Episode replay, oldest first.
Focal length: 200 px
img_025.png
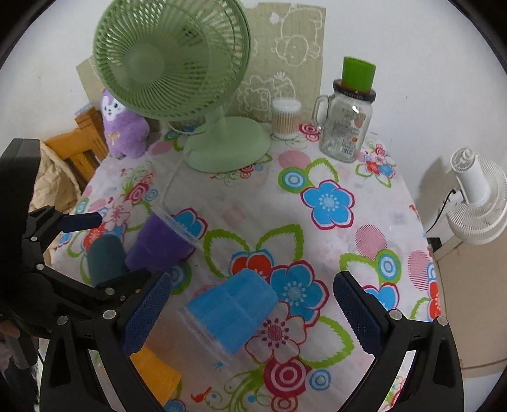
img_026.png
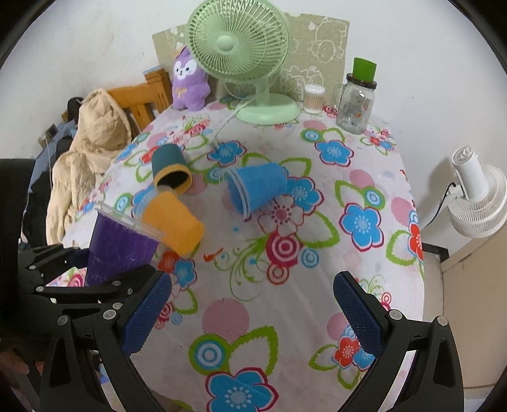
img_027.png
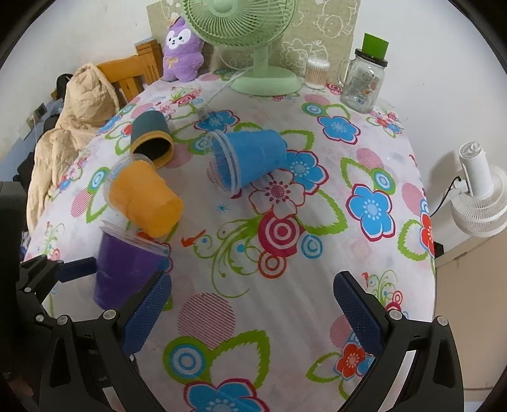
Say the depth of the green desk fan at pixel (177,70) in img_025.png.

Maybe 14.8 centimeters.

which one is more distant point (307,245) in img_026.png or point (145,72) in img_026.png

Point (145,72) in img_026.png.

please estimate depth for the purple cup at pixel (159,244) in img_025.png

About 19.2 centimeters.

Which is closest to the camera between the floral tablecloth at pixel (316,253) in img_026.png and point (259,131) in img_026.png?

The floral tablecloth at pixel (316,253) in img_026.png is the nearer one.

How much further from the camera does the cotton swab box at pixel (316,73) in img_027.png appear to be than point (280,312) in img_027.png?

Close to 17.4 centimeters.

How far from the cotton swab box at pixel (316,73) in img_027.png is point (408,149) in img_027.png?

Around 26.4 centimeters, point to point.

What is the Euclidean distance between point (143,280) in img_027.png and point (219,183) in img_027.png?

My estimate is 14.9 centimeters.

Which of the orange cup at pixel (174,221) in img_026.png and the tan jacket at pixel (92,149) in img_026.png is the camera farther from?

I'd go with the tan jacket.

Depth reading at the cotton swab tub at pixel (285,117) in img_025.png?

The depth is 32.6 centimeters.

